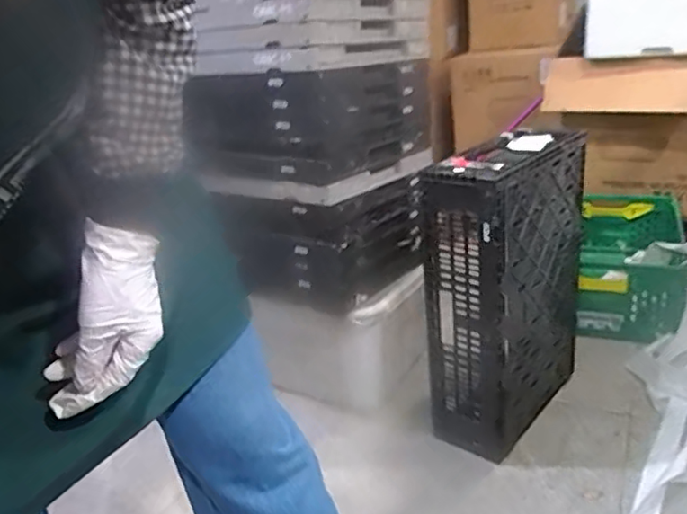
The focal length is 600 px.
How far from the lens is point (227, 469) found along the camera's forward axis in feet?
2.106

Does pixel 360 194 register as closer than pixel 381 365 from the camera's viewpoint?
Yes

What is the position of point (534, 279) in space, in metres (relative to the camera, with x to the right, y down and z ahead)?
(0.376, 0.043, 1.184)

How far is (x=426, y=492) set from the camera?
3.854 ft

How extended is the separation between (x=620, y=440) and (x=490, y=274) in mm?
517

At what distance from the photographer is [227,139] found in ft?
3.946

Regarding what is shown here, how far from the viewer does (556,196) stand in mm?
1212

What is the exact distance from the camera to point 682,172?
1.973 meters

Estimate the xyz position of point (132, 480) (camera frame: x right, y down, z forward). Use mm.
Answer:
(-441, 467, 1258)

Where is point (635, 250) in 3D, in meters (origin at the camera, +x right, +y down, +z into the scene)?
(0.989, -0.023, 2.039)

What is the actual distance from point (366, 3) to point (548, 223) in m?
0.560

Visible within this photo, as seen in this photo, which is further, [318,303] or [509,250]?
[318,303]

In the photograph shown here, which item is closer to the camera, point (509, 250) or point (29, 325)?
point (29, 325)

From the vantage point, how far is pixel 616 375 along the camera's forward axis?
145.3cm

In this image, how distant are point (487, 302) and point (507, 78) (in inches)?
67.40

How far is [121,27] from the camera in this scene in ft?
1.322

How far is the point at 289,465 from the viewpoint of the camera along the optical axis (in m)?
0.658

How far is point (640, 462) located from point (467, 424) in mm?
343

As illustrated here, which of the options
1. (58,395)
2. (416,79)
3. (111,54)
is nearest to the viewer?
(111,54)

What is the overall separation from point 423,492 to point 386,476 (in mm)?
83

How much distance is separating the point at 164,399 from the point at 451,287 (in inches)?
29.04

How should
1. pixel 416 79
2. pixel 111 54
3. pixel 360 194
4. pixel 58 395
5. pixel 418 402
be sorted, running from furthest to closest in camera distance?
1. pixel 418 402
2. pixel 416 79
3. pixel 360 194
4. pixel 58 395
5. pixel 111 54

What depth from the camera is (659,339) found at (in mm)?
1546
